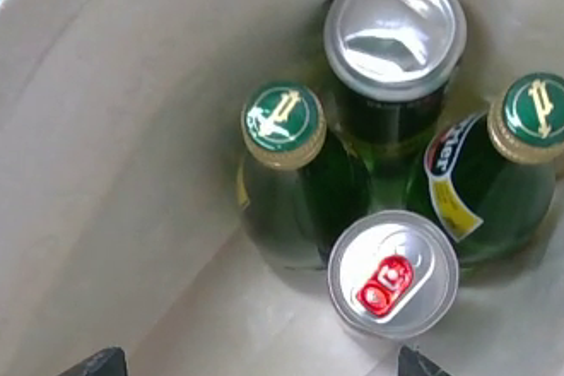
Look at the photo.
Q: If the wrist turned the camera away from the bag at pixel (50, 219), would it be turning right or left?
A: right
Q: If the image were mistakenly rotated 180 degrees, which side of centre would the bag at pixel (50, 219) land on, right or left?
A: right
